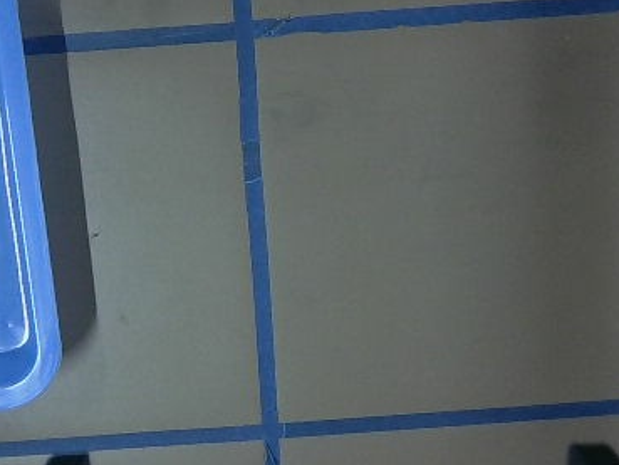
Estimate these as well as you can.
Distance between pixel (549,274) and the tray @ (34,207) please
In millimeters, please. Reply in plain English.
The tray @ (34,207) lies at a distance from pixel (549,274) of about 297 millimetres.

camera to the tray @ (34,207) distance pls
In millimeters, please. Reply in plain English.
From where the picture was taken, the tray @ (34,207) is about 410 millimetres away.

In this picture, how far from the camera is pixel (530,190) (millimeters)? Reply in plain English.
The image puts pixel (530,190) at a depth of 457 millimetres.

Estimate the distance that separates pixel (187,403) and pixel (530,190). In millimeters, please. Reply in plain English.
The segment joining pixel (187,403) and pixel (530,190) has a length of 240 millimetres.

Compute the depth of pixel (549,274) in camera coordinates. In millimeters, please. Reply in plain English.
From the viewpoint of this photo, pixel (549,274) is 471 millimetres away.

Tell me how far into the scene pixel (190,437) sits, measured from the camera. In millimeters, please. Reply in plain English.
Seen from the camera, pixel (190,437) lies at a depth of 482 millimetres.

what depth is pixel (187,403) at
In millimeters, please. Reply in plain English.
The distance between the camera and pixel (187,403) comes out to 477 millimetres.

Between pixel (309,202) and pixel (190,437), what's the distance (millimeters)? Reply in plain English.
The straight-line distance between pixel (309,202) and pixel (190,437) is 163 millimetres.

